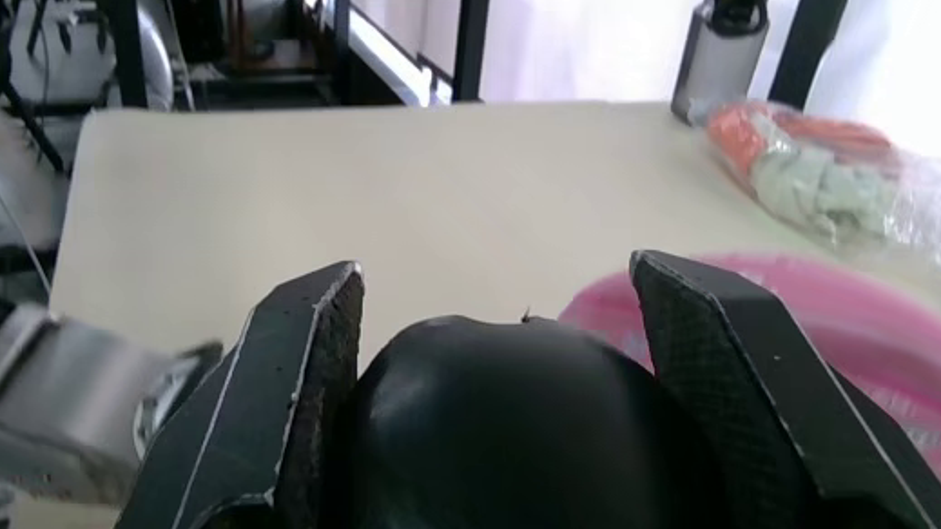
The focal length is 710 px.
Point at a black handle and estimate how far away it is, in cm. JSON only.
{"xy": [490, 506], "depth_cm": 6.2}
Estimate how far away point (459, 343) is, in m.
0.078
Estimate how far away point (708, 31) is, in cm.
76.9
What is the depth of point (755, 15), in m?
0.751
